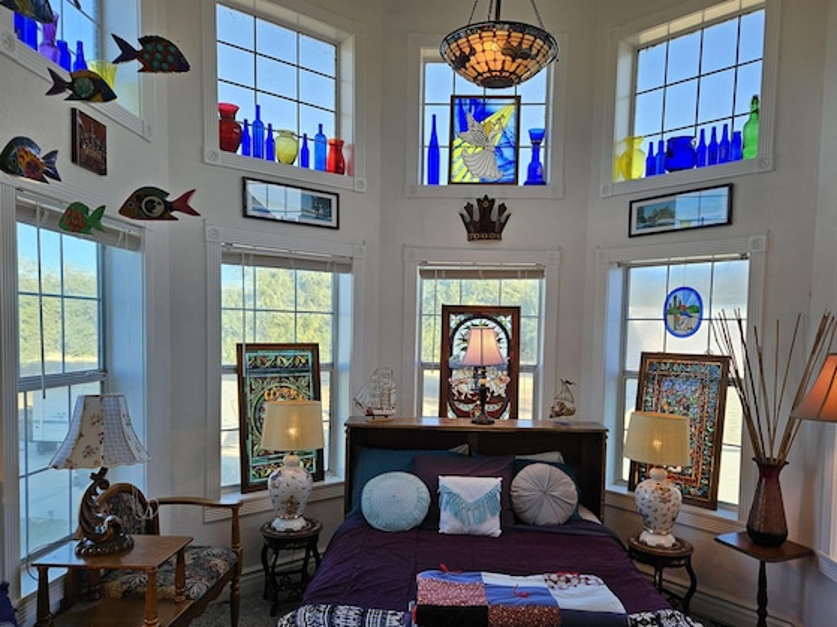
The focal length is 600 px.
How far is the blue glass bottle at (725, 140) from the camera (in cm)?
380.3
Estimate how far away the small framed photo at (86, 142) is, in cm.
281.4
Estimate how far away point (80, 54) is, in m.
2.914
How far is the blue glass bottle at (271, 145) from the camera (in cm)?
404.7
